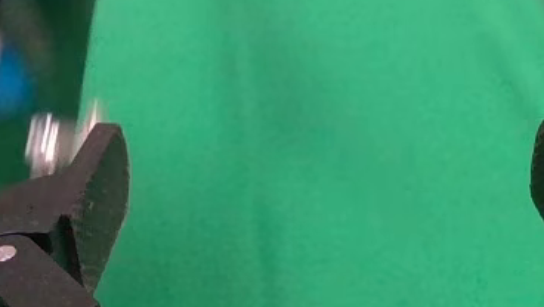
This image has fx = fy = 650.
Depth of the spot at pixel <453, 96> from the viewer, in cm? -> 66.9 cm.
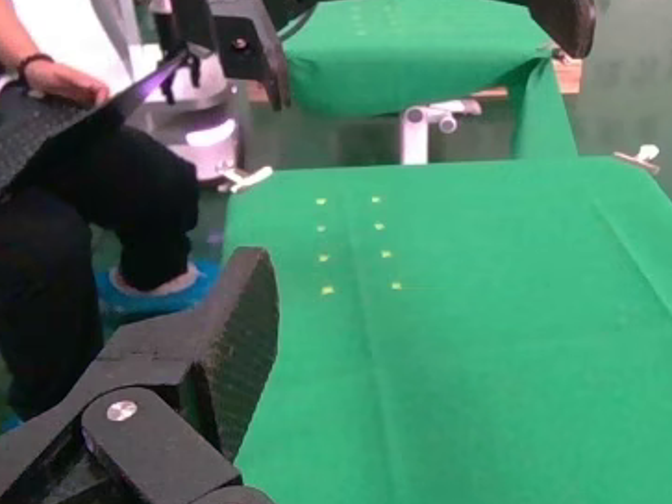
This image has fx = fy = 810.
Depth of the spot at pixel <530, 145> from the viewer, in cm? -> 137.5 cm.
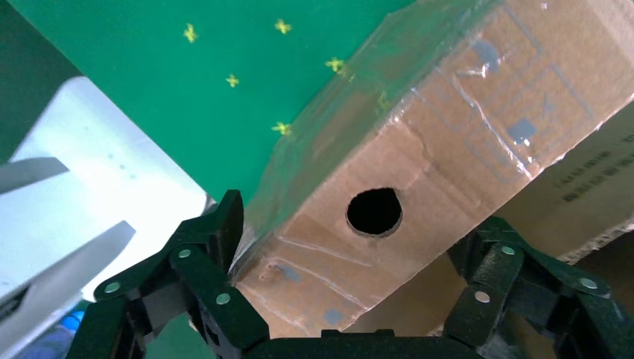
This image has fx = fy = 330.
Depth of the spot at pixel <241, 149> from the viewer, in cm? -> 35.5 cm.
